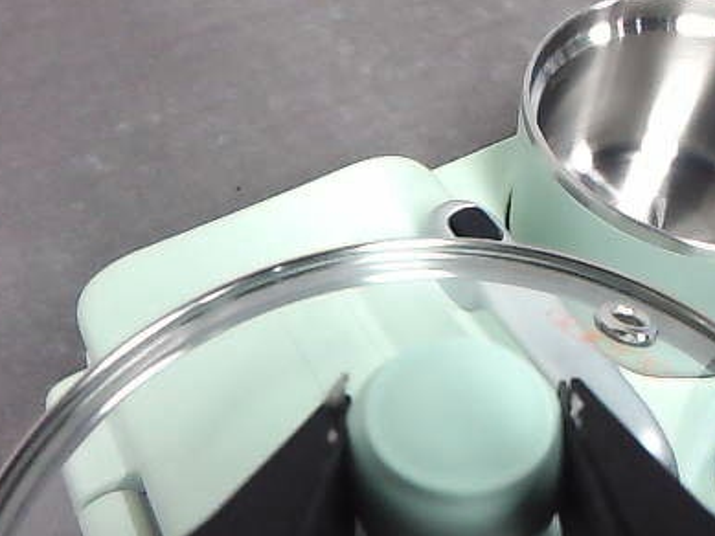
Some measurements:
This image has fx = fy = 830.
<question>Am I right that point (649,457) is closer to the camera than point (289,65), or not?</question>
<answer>yes</answer>
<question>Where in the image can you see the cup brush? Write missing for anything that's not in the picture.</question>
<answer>missing</answer>
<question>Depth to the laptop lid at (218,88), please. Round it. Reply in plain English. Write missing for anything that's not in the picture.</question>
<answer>missing</answer>
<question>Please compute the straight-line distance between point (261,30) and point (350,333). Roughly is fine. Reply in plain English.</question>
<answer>That's roughly 378 mm.</answer>
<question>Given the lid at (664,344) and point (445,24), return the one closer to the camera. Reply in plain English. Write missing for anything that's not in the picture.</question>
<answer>the lid at (664,344)</answer>
